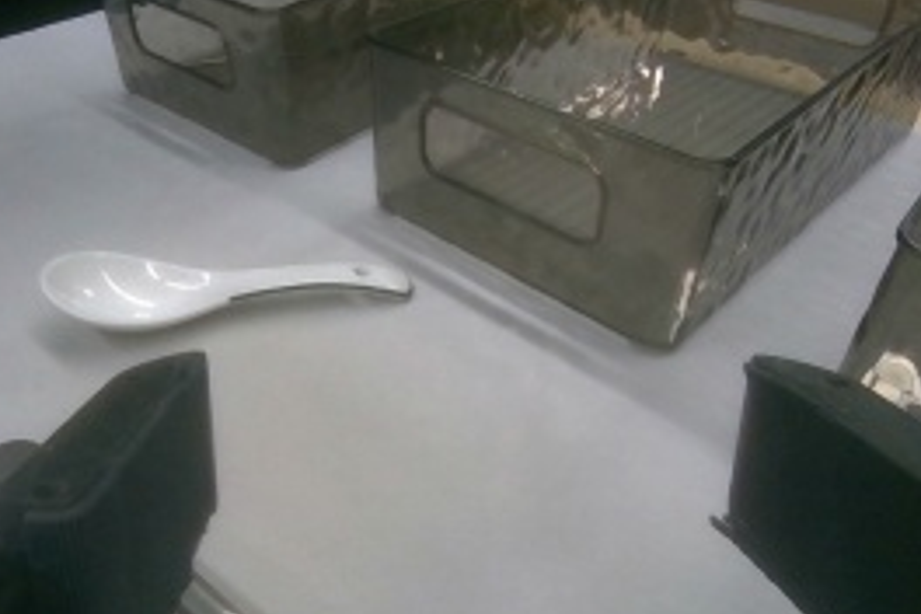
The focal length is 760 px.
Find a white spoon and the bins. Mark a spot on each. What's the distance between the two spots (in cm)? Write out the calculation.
White spoon: at (190, 291), depth: about 29.2 cm
Bins: at (640, 277), depth: about 25.5 cm
Difference across the image: about 16.2 cm
Depth difference = 29.2 - 25.5 = 3.7 cm
Distance = sqrt(difference across the image^2 + depth difference^2) = sqrt(16.2^2 + 3.7^2) = 16.6 cm
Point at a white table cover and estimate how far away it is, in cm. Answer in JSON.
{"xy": [504, 486], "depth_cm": 22.9}
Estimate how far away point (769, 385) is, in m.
0.09
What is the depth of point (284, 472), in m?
0.23
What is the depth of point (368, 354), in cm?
27.3
